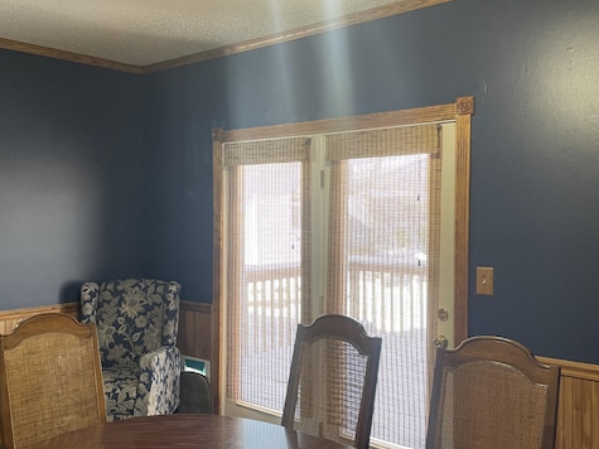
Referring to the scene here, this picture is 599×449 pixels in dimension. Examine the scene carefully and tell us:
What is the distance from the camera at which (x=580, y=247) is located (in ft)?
8.77

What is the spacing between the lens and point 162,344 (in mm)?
4254

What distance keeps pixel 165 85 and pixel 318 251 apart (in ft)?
6.07

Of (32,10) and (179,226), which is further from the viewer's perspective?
(179,226)

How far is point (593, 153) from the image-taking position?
264 centimetres

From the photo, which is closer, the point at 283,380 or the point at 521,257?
the point at 521,257

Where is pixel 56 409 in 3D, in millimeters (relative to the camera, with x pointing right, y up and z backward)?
(-915, -695, -2429)

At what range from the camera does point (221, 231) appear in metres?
4.25

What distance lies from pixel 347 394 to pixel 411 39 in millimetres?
1839

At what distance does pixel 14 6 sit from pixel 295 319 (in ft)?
7.54

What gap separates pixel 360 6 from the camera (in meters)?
3.29

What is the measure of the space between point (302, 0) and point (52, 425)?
7.31ft

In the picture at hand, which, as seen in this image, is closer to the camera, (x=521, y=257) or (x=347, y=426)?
(x=347, y=426)

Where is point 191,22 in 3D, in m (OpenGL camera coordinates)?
(-0.61, 1.14, -3.62)

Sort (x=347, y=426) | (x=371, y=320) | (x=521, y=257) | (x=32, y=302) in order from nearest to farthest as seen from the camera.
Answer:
(x=347, y=426) < (x=521, y=257) < (x=371, y=320) < (x=32, y=302)

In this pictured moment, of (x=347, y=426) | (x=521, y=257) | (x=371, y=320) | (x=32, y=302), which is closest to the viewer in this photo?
(x=347, y=426)

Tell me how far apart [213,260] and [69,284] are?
3.33 ft

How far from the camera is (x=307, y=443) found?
208 cm

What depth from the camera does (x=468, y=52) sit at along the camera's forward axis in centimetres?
302

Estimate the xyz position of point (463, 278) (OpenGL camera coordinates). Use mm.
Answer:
(778, -254, -3025)

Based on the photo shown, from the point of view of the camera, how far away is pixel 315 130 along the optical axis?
3.66 meters

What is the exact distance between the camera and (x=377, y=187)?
3.39m

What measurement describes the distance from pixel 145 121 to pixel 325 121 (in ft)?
5.85
